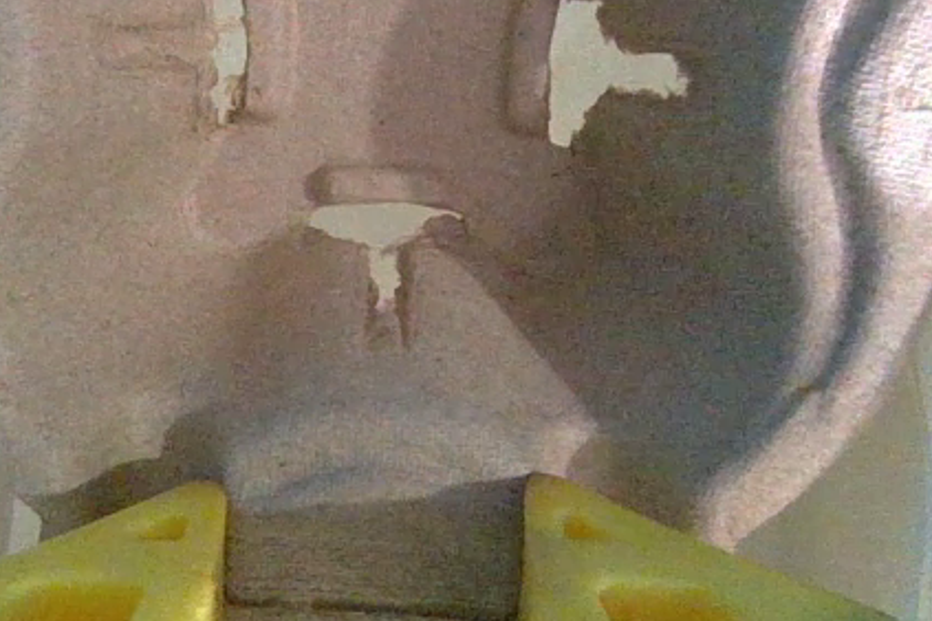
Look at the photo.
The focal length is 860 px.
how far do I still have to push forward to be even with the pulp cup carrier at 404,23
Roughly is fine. Approx. 5 cm.
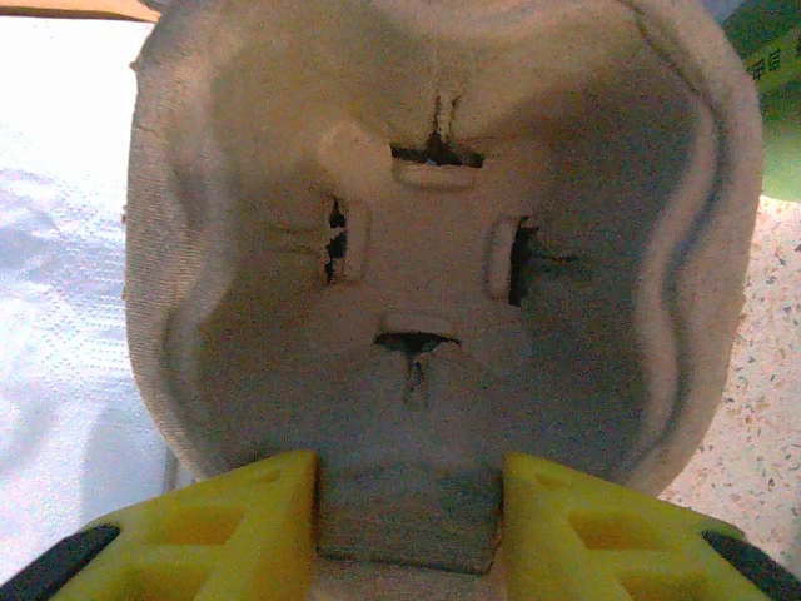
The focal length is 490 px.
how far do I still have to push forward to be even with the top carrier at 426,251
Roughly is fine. Approx. 5 cm.
